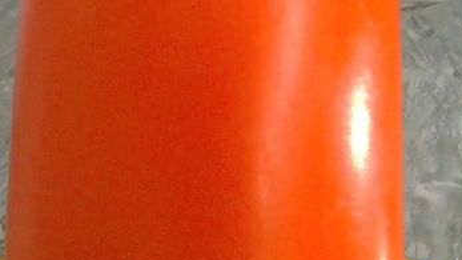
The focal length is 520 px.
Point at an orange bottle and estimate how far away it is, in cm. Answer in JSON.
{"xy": [205, 218], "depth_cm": 5.3}
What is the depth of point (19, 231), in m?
0.06
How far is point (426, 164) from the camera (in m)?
0.37
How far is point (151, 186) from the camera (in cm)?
5.4
